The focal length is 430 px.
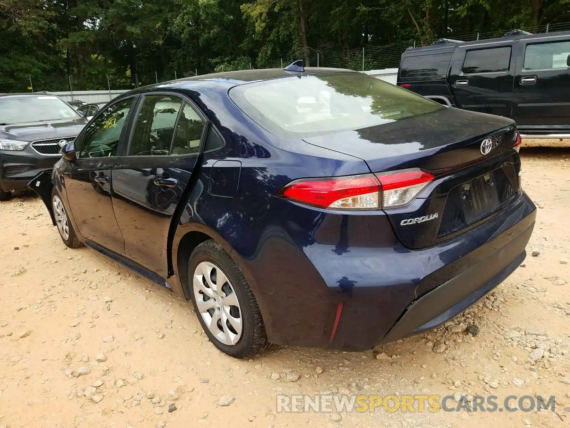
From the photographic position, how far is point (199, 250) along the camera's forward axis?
256 cm

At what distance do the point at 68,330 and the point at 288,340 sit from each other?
6.07 ft

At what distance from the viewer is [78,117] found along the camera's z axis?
8.12 m

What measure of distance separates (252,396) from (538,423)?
1.41 meters

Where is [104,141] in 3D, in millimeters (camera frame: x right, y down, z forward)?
(-1480, -598, 3557)

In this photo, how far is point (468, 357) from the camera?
8.22ft

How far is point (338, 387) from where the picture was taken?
2385 millimetres

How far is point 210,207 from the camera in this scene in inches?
93.9

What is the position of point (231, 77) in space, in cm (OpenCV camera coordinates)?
(-35, -89, 284)

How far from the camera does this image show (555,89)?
22.7 feet

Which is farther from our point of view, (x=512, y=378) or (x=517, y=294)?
(x=517, y=294)

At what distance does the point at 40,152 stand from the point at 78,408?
563 cm

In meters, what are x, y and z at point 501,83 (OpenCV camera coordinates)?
(3.69, -2.21, 7.39)

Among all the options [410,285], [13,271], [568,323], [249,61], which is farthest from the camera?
[249,61]

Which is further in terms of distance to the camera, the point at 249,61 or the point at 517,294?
the point at 249,61

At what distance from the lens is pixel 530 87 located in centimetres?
713

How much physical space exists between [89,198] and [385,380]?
9.07 feet

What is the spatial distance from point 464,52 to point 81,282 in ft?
23.8

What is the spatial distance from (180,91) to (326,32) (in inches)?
1107

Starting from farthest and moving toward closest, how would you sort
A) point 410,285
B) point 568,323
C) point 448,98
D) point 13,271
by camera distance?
point 448,98
point 13,271
point 568,323
point 410,285

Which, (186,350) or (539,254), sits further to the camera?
(539,254)

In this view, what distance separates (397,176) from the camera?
1.91 metres

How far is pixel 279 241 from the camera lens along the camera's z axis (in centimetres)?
206
